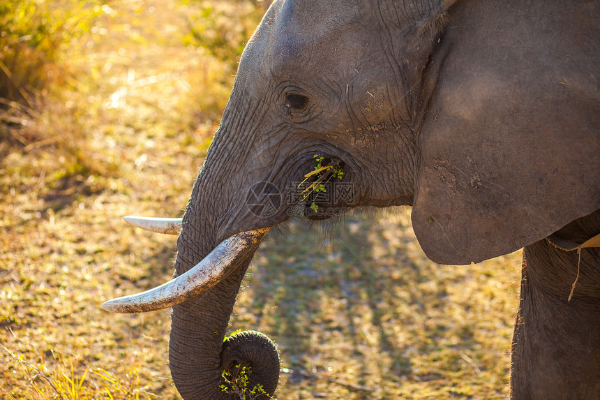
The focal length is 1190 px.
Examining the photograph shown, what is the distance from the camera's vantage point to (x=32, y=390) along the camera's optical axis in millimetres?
6242

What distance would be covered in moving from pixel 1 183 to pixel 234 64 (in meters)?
4.14

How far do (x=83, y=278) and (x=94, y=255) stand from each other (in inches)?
26.3

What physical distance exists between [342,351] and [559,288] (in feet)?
10.2

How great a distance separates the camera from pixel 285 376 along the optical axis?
7996mm

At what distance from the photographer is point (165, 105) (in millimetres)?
15812

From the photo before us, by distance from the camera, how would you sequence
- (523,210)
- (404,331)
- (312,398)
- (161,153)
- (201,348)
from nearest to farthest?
1. (523,210)
2. (201,348)
3. (312,398)
4. (404,331)
5. (161,153)

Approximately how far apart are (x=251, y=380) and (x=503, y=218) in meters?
1.73

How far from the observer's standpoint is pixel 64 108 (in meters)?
13.4

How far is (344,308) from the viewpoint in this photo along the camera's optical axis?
377 inches

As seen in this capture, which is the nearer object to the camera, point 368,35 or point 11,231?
point 368,35

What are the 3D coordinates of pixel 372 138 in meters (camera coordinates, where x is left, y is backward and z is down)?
(-0.30, -4.96, -0.26)

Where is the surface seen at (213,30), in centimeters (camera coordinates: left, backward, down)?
(109, -1505, -215)

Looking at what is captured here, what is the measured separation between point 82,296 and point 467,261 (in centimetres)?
494

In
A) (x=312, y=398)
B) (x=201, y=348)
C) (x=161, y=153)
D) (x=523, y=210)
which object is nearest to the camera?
(x=523, y=210)

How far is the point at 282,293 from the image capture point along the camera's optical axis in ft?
32.3

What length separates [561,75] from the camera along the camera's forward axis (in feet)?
13.1

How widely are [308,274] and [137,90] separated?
687 centimetres

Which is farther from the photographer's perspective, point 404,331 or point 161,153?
point 161,153

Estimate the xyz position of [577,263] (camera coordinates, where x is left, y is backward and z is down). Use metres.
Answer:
(-1.25, -5.35, 0.29)

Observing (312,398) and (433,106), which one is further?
(312,398)

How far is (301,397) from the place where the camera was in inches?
300

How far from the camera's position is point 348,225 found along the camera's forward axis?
1181 cm
